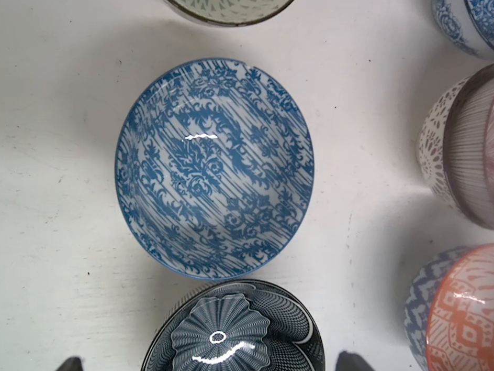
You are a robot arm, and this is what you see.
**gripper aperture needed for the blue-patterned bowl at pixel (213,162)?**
11.7 centimeters

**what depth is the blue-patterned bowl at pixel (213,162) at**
24.8 centimeters

